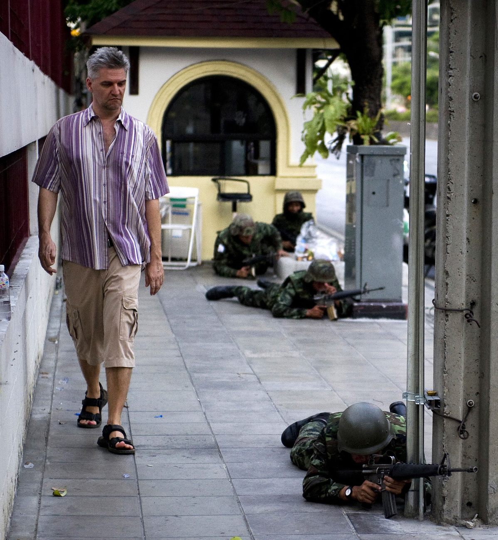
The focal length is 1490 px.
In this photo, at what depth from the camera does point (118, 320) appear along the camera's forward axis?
8.85 meters

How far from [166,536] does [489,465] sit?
5.19ft

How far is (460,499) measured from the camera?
23.8 ft

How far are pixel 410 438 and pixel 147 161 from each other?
2662 mm

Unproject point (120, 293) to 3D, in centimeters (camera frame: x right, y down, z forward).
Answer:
(-76, 14, 885)

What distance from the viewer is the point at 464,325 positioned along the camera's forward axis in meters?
7.17

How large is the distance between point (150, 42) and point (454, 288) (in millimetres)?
15397

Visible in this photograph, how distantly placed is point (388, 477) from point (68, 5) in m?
20.1

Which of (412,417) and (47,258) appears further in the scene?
(47,258)

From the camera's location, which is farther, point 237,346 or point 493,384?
point 237,346

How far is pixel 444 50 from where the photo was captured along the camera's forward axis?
23.0ft

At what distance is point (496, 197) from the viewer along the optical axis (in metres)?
6.95

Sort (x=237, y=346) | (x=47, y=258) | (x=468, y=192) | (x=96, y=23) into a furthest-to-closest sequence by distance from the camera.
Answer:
(x=96, y=23), (x=237, y=346), (x=47, y=258), (x=468, y=192)

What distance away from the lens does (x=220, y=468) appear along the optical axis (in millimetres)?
8623

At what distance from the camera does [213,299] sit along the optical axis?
18.1m

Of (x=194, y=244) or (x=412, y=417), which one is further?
(x=194, y=244)

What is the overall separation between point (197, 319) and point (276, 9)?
7105 mm

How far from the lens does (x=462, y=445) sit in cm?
725

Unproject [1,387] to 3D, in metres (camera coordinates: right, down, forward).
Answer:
(-1.15, 0.55, 6.89)

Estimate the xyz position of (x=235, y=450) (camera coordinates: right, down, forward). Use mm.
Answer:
(-83, 1115, 9186)

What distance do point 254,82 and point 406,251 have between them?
5.10 m

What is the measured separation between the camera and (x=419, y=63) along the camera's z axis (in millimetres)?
7156

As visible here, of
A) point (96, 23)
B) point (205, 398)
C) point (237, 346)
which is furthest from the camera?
point (96, 23)
